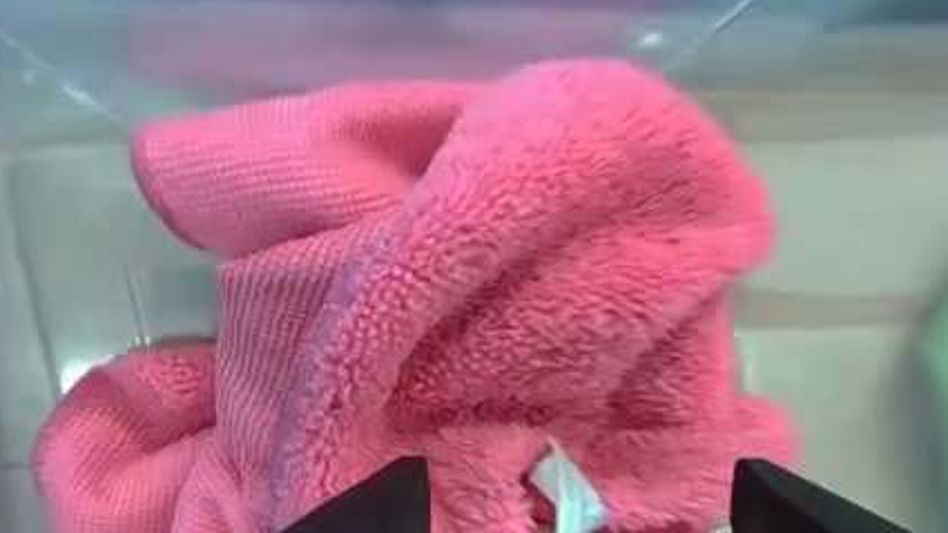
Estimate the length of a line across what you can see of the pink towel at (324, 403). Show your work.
Real size ≈ 16.2 cm
Endpoints: (46, 428), (732, 367)
Apparent size = √((732 - 46)² + (428 - 367)²) = 689 px
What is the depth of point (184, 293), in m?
0.190
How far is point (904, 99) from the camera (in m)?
0.221
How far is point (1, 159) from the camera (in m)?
0.177
